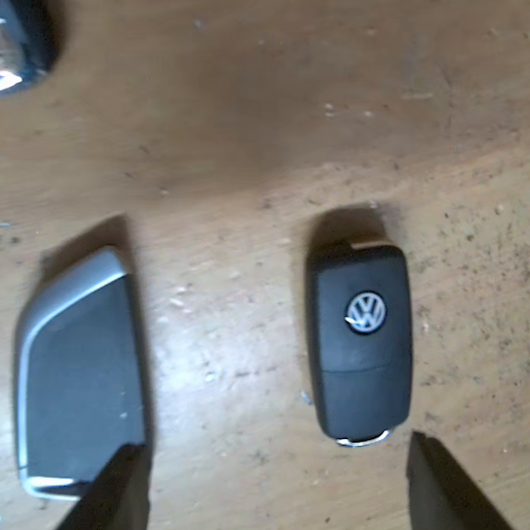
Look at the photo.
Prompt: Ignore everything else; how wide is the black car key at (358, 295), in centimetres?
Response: About 3.2 cm, judging by the image.

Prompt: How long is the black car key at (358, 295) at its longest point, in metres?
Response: It comes to about 0.065 m.

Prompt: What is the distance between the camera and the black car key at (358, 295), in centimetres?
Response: Depth: 14.2 cm.

